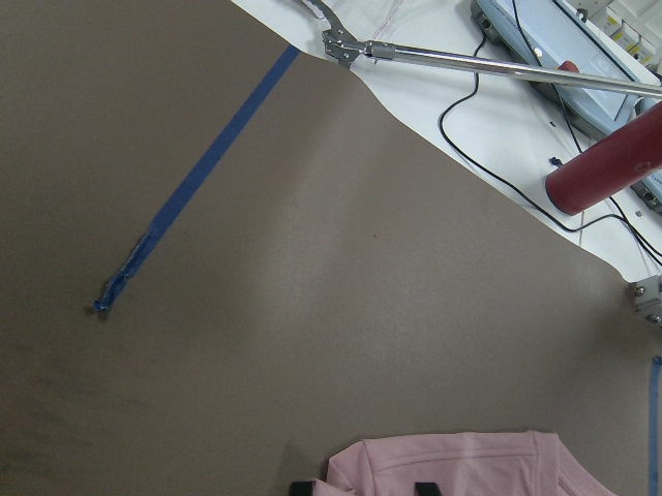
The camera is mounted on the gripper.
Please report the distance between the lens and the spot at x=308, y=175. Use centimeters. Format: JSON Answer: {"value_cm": 33.6}
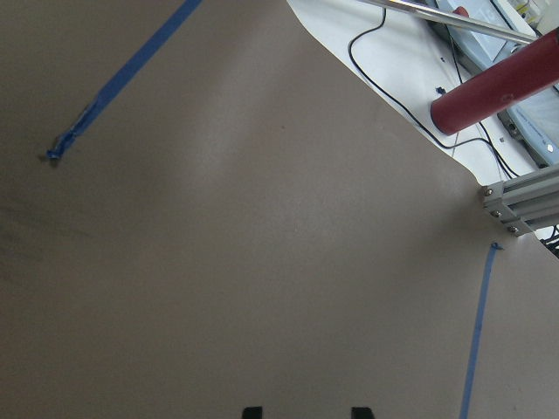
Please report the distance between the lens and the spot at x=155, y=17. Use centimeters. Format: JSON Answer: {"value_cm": 31.8}
